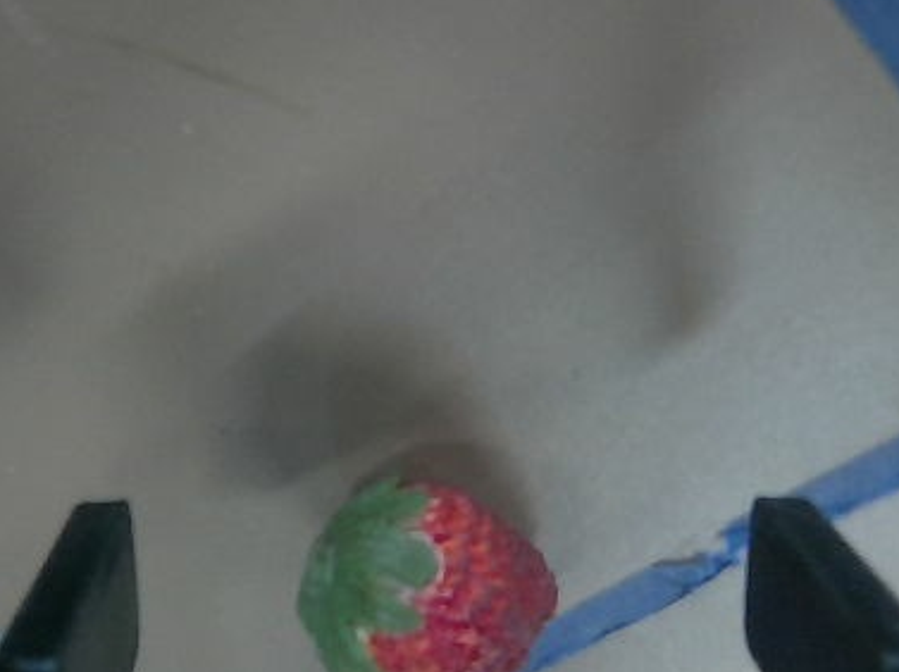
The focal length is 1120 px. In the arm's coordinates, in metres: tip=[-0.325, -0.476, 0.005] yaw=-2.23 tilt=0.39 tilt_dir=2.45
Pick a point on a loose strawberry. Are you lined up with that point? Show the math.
Loose strawberry: at (428, 599)
Going straight down, the gripper lands at: (437, 534)
Error right in the picture ≈ -0.002 m
Error up in the picture ≈ 0.003 m
Picture right, in the arm's axes = (cos(yaw), sin(yaw)) = (cos(-2.23), sin(-2.23)) = (-0.612, -0.790)
Picture up, in the arm's axes = (-sin(yaw), cos(yaw)) = (0.790, -0.612)
Move = error right × picture right + error up × picture up = -0.002 × (-0.612, -0.790) + 0.003 × (0.790, -0.612) = (0.004, 0.000) m
New position = tip + move = (-0.325, -0.476) + (0.004, 0.000) = (-0.321, -0.476) m
Distance to move = √(0.004² + 0.000²) = 0.004 m
Lined up (within 0.02 m)? 0.004 < 0.02, so yes
